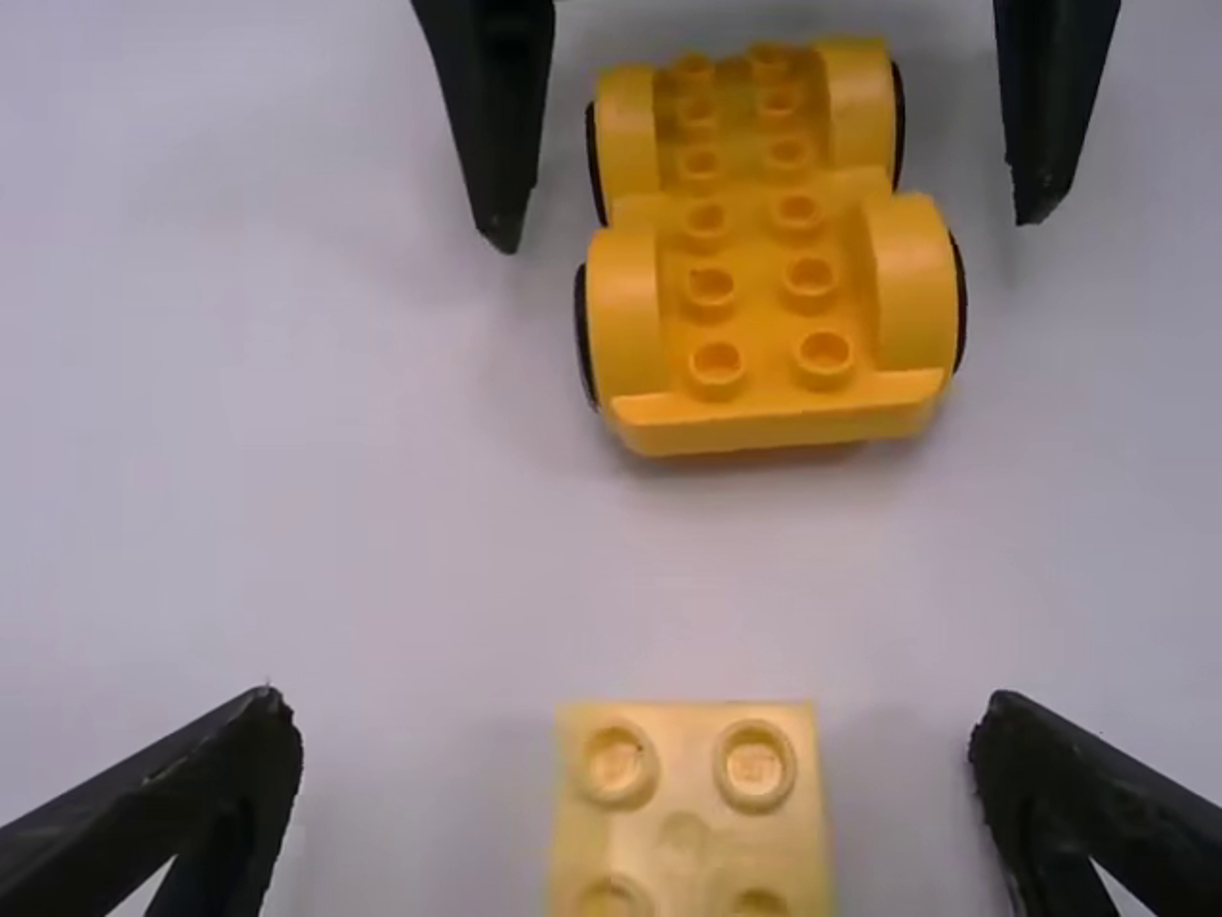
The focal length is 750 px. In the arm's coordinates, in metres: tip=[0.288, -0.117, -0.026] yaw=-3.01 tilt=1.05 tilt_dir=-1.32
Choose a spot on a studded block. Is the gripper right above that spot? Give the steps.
Studded block: pixel (688, 812)
Where the gripper would land: (631, 736)
Error right in the image ~ 0.008 m
Error up in the image ~ -0.010 m
Image right, in the arm's axes = (cos(yaw), sin(yaw)) = (cos(-3.01), sin(-3.01)) = (-0.991, -0.131)
Image up, in the arm's axes = (-sin(yaw), cos(yaw)) = (0.131, -0.991)
Move = error right * image right + error up * image up = 0.008 * (-0.991, -0.131) + (-0.010) * (0.131, -0.991) = (-0.009, 0.009) m
Goal = tip + move = (0.288, -0.117) + (-0.009, 0.009) = (0.279, -0.108) m
Distance to move = sqrt((-0.009)**2 + 0.009**2) = 0.013 m
Lined up (within 0.02 m)? 0.013 < 0.02, so yes
